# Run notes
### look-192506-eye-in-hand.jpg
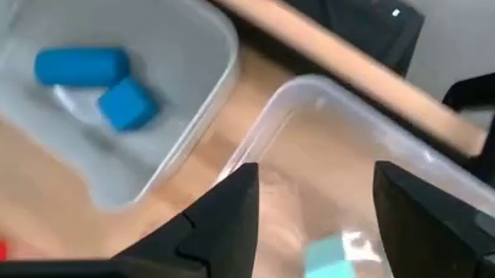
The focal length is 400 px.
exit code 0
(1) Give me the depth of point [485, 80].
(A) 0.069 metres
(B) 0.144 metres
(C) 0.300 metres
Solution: (C)
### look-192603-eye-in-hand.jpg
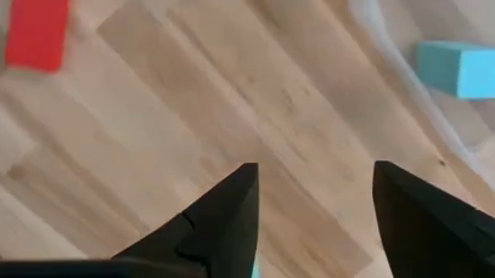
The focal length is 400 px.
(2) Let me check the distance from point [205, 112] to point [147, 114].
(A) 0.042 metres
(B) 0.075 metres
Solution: (A)
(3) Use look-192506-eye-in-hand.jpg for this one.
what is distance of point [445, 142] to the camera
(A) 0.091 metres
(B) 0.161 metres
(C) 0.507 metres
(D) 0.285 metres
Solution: (D)
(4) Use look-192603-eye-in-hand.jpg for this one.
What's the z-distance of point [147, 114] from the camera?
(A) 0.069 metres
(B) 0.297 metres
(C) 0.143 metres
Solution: (B)
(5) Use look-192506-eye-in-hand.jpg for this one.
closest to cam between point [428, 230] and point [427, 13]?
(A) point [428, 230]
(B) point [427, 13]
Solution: (A)
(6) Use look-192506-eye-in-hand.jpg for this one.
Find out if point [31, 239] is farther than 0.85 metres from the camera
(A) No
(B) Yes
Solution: (A)
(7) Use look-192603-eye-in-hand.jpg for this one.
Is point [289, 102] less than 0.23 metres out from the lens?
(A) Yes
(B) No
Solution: (B)
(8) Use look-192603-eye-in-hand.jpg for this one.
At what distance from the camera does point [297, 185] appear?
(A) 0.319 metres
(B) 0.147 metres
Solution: (A)
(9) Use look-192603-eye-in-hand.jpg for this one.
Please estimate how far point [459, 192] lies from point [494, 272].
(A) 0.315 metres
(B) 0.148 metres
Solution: (A)
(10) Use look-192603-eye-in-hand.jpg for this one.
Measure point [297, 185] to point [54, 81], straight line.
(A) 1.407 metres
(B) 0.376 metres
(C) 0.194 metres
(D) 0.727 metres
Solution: (C)
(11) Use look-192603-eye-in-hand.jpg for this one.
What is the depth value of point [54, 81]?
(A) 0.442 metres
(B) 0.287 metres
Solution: (B)
